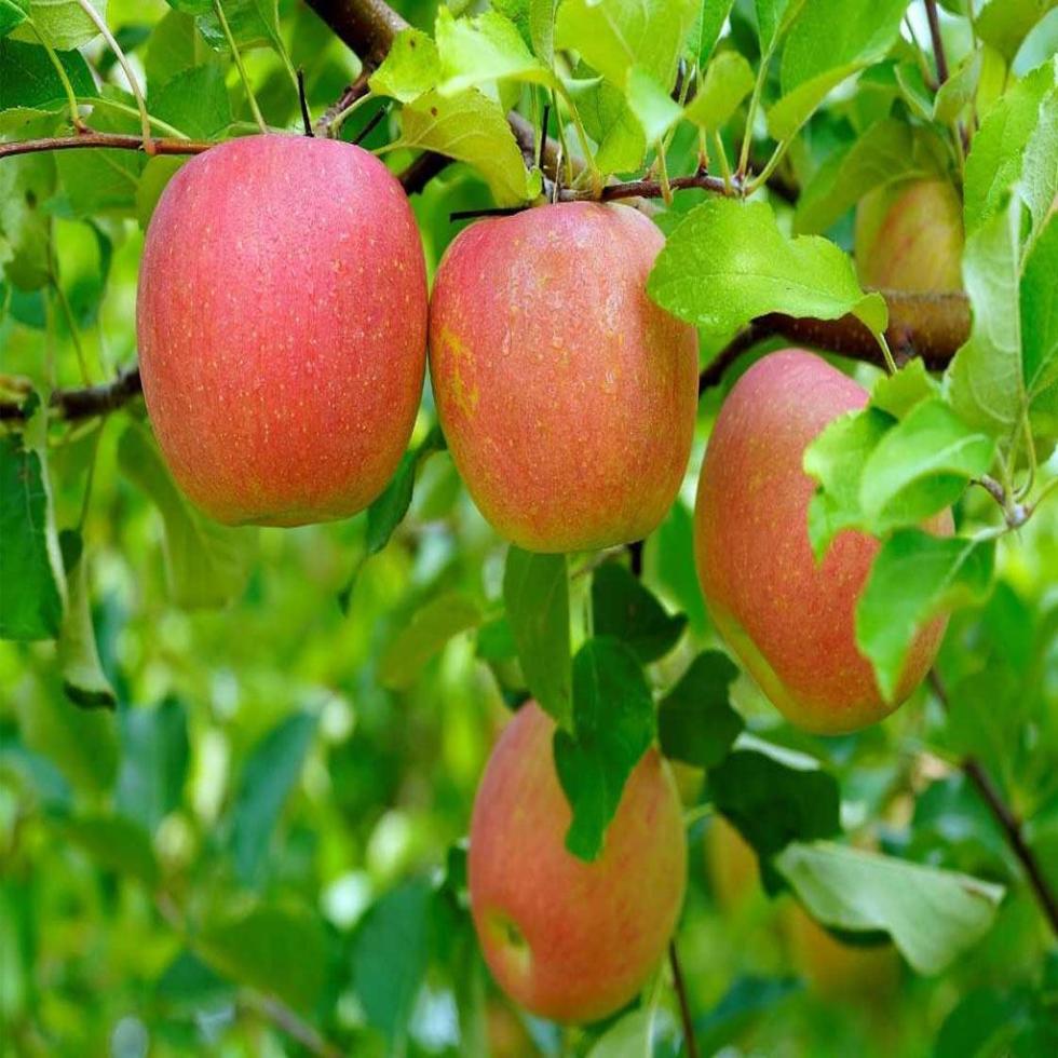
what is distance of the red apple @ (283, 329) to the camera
55.7cm.
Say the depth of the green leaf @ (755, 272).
54.8cm.
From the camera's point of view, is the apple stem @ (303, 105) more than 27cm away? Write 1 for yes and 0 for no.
1
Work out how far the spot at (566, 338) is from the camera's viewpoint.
56.2cm.
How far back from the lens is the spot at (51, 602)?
68.3cm.
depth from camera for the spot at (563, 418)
56.4cm.
